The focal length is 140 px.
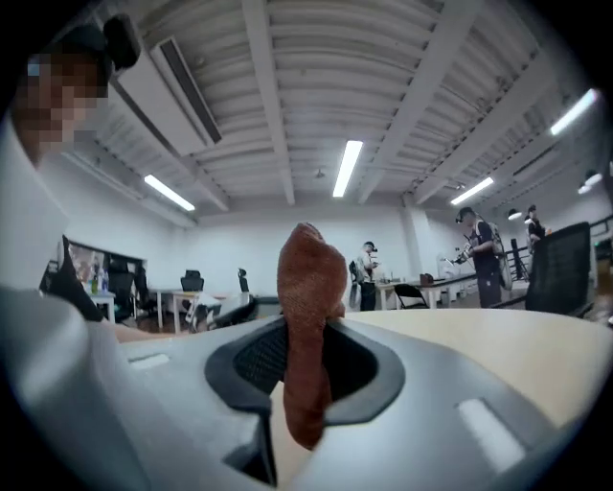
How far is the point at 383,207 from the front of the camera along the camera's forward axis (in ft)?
11.832

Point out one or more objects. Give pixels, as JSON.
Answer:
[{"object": "cloth", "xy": [309, 315]}]

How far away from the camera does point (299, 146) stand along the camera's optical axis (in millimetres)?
2190

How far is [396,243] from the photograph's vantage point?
338.1cm

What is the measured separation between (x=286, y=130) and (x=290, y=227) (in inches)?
82.81

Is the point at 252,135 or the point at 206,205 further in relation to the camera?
the point at 206,205

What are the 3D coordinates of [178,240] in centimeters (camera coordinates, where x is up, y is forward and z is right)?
(14.9, 350.0, -383.0)

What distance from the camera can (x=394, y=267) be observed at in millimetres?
3233

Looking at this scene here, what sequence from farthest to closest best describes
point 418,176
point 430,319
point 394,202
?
point 394,202, point 418,176, point 430,319

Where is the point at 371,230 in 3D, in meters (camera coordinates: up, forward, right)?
(0.366, 3.464, 1.615)

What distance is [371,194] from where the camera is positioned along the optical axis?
143.68 inches

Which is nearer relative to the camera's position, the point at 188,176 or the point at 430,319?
the point at 430,319

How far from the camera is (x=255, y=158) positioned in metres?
2.376

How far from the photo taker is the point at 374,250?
2693mm

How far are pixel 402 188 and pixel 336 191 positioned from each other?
2261 mm

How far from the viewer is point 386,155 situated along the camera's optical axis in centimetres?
205.6

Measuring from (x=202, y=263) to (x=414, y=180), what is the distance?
5849 millimetres

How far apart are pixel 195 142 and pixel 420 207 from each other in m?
5.134
